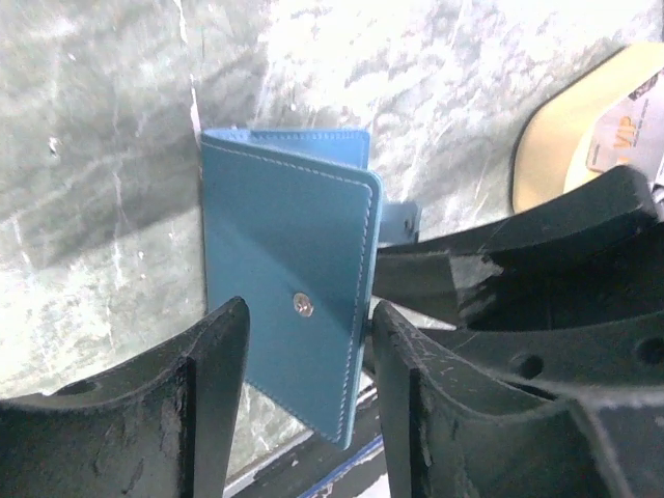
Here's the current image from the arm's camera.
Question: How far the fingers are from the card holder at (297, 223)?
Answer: ~1.1 in

